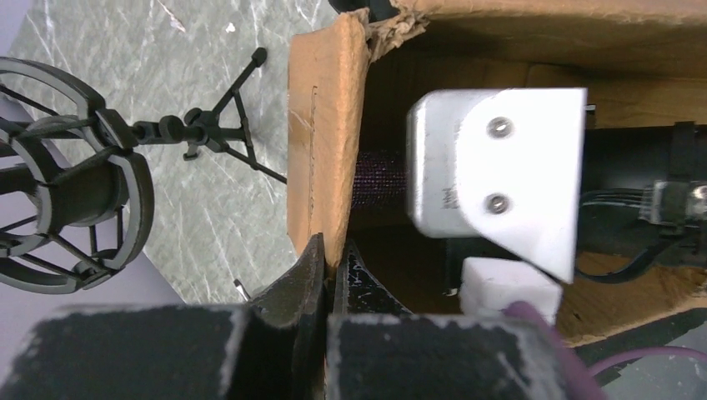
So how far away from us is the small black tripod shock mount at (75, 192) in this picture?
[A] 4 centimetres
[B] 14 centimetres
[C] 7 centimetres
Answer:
[B]
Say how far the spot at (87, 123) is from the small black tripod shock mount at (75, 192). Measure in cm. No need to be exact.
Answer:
3 centimetres
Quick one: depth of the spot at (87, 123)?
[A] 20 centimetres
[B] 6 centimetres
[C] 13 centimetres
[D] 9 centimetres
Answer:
[C]
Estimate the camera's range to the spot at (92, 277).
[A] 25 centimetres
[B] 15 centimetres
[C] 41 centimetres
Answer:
[B]
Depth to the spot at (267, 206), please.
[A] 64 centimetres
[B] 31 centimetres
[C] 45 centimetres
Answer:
[C]
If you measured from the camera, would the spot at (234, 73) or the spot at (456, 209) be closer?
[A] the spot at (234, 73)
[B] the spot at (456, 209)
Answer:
[B]
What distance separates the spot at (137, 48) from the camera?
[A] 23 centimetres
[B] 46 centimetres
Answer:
[B]
